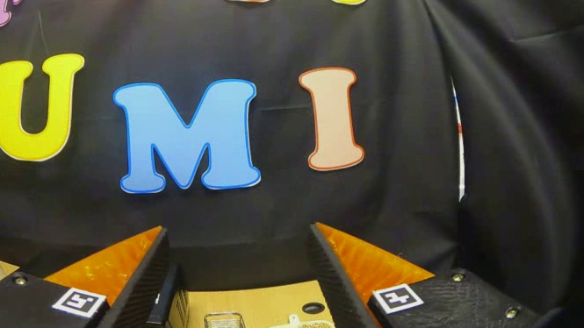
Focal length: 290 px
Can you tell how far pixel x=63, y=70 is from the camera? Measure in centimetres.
50.1 cm.
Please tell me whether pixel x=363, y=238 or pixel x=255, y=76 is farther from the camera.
Pixel x=363, y=238.
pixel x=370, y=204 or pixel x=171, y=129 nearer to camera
Pixel x=171, y=129.
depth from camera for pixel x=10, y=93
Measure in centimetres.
44.4 cm.
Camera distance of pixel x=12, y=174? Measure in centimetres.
48.3 cm.
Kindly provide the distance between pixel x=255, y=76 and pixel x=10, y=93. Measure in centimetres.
69.6 cm.
